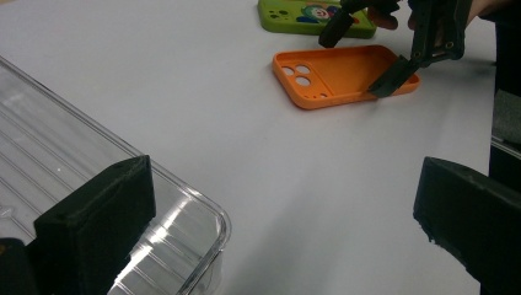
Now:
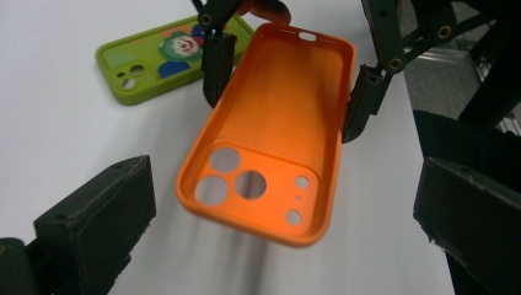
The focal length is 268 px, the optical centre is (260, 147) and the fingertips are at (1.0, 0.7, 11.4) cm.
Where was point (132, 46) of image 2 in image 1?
[284, 1]
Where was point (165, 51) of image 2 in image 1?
[305, 11]
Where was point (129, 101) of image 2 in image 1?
[270, 28]
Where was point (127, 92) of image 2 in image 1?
[271, 20]
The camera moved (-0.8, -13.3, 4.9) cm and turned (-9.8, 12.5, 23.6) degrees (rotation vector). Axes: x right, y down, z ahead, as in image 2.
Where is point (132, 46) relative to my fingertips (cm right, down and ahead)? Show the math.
Same point in image 1: (284, 1)
Lens distortion: small
Without the rotation = (284, 1) rotated by (9.8, -12.5, -23.6) degrees = (146, -54)
Disparity in y = -54 − 46 = -100 px
Pixels from centre = -54 − 147 = -201 px
Depth = (focal length × move down − pixels from centre × move ahead) ÷ disparity = (268 × (-13.3) − (-201) × 4.9) ÷ (-100) = (-3564.4 − (-984.9)) ÷ (-100) = -2579.5 ÷ (-100) = 25.8 cm
Right of the camera ≈ -12.5 cm
Down from the camera ≈ -9.9 cm
From the fingertips = (right, down, depth) − fingertips = (-12.5, -9.9, 25.8) − (1.0, 0.7, 11.4) = (-13.5, -10.6, 14.4) cm
If I closed now, would that point be between the fingertips? no
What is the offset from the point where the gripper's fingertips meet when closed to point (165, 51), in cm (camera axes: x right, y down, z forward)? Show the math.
Same point in image 1: (305, 11)
Lens distortion: small
Without the rotation = (305, 11) rotated by (9.8, -12.5, -23.6) degrees = (174, -49)
Disparity in y = -49 − 51 = -100 px
Pixels from centre = -49 − 147 = -196 px
Depth = (focal length × move down − pixels from centre × move ahead) ÷ disparity = (268 × (-13.3) − (-196) × 4.9) ÷ (-100) = (-3564.4 − (-960.4)) ÷ (-100) = -2604 ÷ (-100) = 26.0 cm
Right of the camera ≈ -9.3 cm
Down from the camera ≈ -9.5 cm
From the fingertips = (right, down, depth) − fingertips = (-9.3, -9.5, 26.0) − (1.0, 0.7, 11.4) = (-10.3, -10.2, 14.6) cm
If I closed now, would that point be between the fingertips? no
